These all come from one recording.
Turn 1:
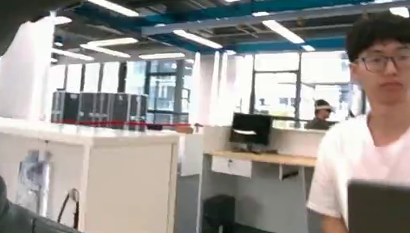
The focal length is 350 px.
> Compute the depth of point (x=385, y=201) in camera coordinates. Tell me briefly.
The camera is separated from point (x=385, y=201) by 25.4 cm.
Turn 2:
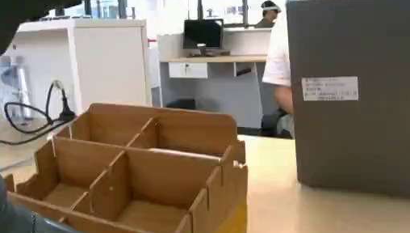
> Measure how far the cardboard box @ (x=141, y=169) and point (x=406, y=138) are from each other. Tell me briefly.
The distance separating the cardboard box @ (x=141, y=169) and point (x=406, y=138) is roughly 29.1 cm.
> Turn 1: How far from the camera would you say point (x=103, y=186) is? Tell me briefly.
Point (x=103, y=186) sits 56.4 cm from the camera.
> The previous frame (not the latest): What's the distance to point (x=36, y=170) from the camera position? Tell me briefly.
The camera sees point (x=36, y=170) at a depth of 93.4 cm.
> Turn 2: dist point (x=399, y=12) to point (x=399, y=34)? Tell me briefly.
Measured point to point, point (x=399, y=12) and point (x=399, y=34) are 2.3 cm apart.
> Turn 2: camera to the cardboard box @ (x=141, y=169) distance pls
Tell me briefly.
The z-distance from the camera to the cardboard box @ (x=141, y=169) is 33.3 cm.
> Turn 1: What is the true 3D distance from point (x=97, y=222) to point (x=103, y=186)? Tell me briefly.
The real-world distance between point (x=97, y=222) and point (x=103, y=186) is approximately 5.4 cm.
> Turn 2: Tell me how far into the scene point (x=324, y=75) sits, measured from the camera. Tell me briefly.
Measured from the camera, point (x=324, y=75) is 39.5 cm away.
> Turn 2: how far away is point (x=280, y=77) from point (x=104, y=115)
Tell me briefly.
Point (x=104, y=115) and point (x=280, y=77) are 76.8 cm apart.
